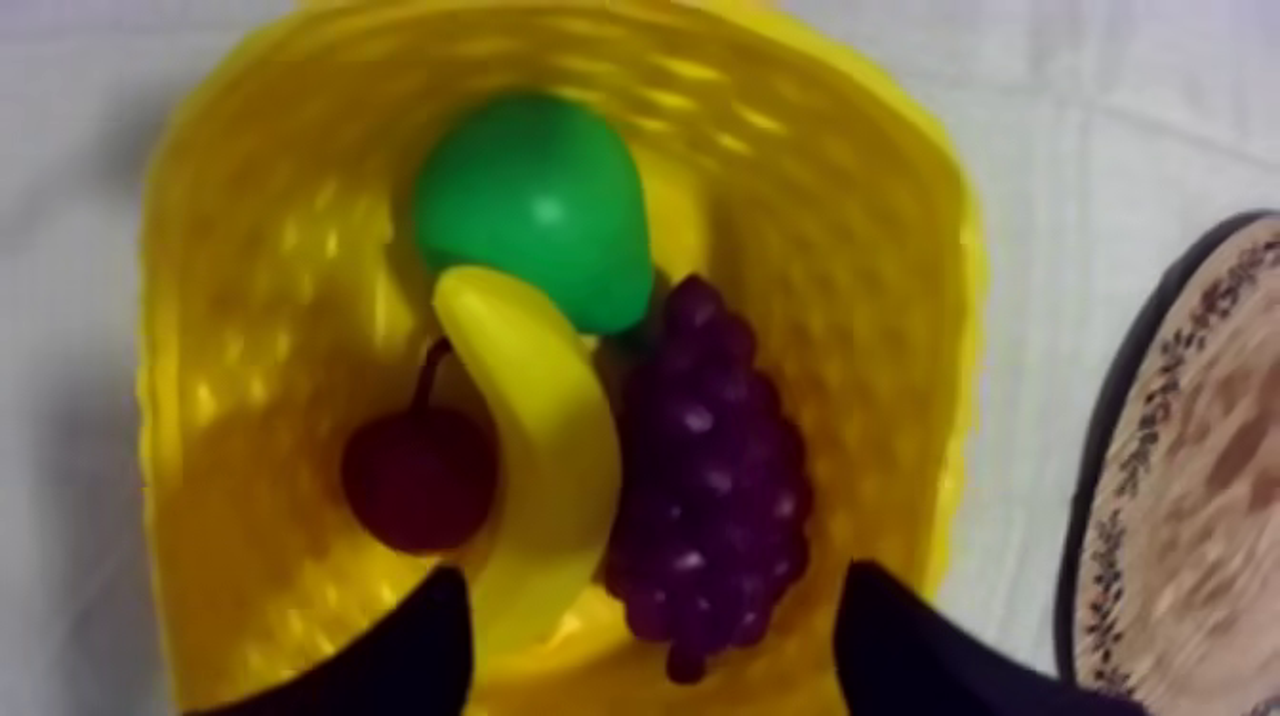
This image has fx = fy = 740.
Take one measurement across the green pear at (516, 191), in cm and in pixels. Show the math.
Real size ≈ 7.0 cm
Edge pixels: (427, 156), (648, 245)
Size in pixels = √((648 - 427)² + (245 - 156)²) = 238 px
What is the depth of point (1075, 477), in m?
0.288
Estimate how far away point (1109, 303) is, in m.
0.280
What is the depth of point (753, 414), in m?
0.219
